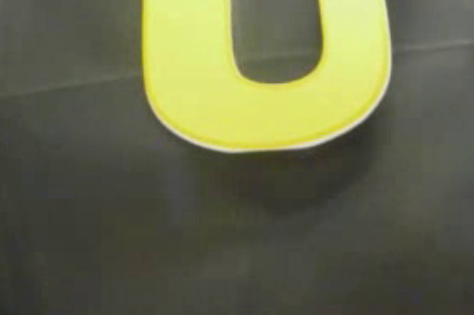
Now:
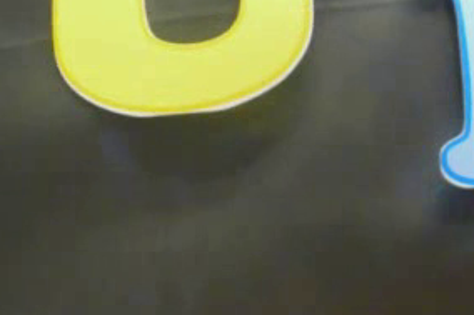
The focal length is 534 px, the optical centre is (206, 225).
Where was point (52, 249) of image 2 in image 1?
[137, 274]
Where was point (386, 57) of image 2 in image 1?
[456, 96]
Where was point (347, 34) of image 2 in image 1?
[420, 74]
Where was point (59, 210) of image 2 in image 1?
[146, 238]
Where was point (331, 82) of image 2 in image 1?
[405, 119]
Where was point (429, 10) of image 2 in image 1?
out of view
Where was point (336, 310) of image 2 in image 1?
out of view
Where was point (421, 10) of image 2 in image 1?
out of view
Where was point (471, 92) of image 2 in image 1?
out of view
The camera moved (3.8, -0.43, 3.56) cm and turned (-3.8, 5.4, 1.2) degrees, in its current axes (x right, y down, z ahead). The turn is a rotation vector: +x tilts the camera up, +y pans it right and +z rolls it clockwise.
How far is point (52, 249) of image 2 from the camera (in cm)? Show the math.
Match in image 1: (137, 274)
Lens distortion: too large to triangulate
Depth by eye ~ 64.3 cm
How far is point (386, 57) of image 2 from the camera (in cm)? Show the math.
Match in image 1: (456, 96)
Lens distortion: too large to triangulate
Depth by eye ~ 53.0 cm
